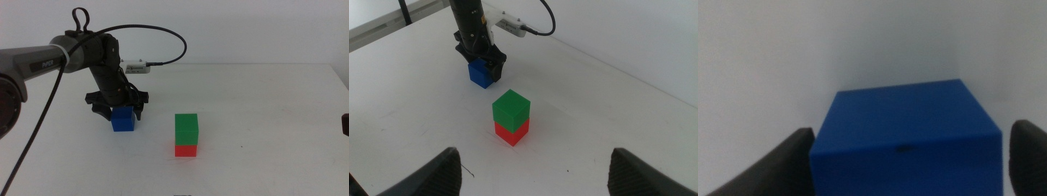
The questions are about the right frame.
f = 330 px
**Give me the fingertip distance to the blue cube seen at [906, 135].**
Around 0.025 meters to the blue cube seen at [906, 135].

